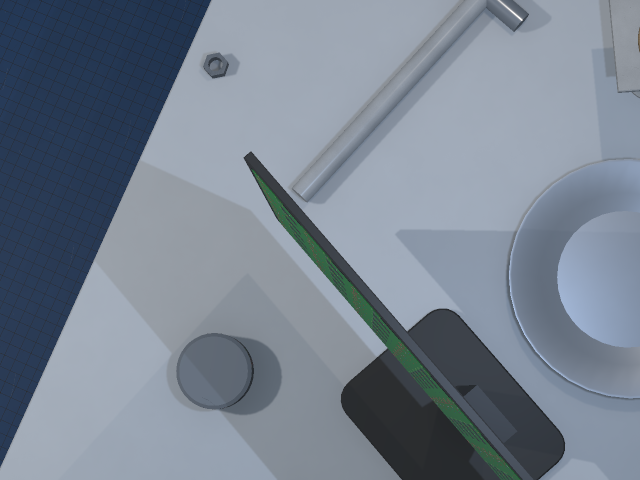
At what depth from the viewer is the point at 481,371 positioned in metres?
1.414

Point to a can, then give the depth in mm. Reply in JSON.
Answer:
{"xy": [215, 371], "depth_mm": 1400}

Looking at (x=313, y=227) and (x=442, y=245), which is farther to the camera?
(x=442, y=245)

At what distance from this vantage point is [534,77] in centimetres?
146.1

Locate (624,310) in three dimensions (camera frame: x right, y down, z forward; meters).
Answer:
(0.345, 0.080, 1.421)

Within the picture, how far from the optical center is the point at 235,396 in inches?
54.96

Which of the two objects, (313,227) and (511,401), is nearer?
(313,227)

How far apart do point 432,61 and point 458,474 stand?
18.54 inches

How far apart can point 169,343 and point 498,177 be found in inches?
16.72

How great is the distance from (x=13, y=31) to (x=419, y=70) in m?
0.998

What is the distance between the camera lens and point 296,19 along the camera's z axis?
148.1 cm

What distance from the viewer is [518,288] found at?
4.632ft

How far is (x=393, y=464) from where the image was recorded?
1405 mm

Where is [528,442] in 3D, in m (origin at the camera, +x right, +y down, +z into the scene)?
(0.233, 0.226, 1.402)

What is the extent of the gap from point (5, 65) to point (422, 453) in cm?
115.1

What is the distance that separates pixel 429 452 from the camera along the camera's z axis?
140.5 cm

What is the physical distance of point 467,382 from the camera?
141.3cm
